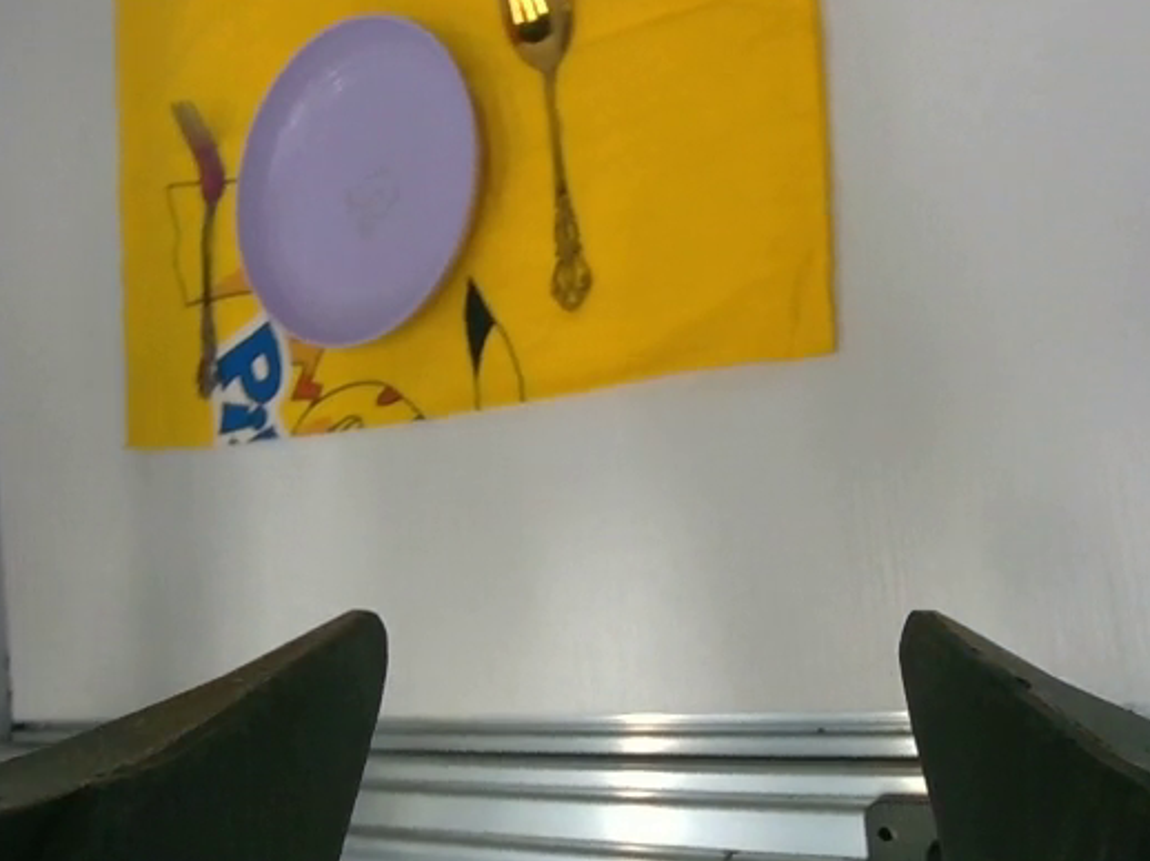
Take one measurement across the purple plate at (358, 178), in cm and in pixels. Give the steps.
Actual size ≈ 19.7 cm
Edges: (358, 18), (358, 342)
Size in pixels = 342 − 18 = 324 px
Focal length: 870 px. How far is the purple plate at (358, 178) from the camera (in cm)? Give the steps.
Depth = focal length × actual size ÷ size in pixels = 870 × 19.7 ÷ 324 = 52.9 cm
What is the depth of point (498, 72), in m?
0.500
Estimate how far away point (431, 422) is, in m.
0.527
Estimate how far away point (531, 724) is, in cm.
49.7
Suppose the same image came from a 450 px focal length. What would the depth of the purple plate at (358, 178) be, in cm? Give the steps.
Depth = focal length × actual size ÷ size in pixels = 450 × 19.7 ÷ 324 = 27.4 cm
